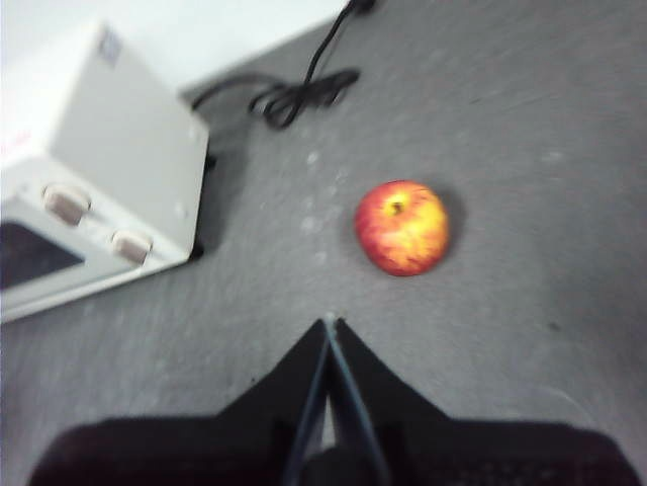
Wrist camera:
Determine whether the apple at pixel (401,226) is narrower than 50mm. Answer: no
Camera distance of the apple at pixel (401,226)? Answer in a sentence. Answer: From the lens, the apple at pixel (401,226) is about 0.352m away.
